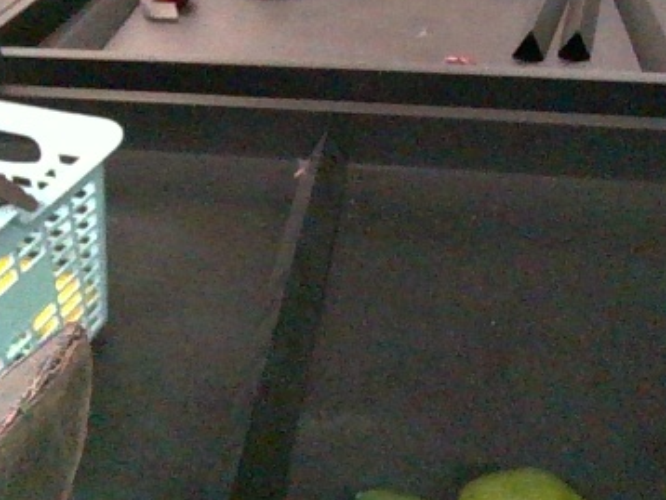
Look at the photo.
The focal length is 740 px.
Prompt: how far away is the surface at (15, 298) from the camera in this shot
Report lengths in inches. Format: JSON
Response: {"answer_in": 20.5}

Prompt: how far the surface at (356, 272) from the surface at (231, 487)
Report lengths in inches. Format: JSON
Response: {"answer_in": 12.1}

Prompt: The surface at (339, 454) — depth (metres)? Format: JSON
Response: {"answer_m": 0.574}

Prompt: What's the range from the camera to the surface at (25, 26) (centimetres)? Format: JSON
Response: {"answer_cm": 111.2}

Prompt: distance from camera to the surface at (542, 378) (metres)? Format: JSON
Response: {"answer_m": 0.626}

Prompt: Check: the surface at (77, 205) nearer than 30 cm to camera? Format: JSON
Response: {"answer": false}

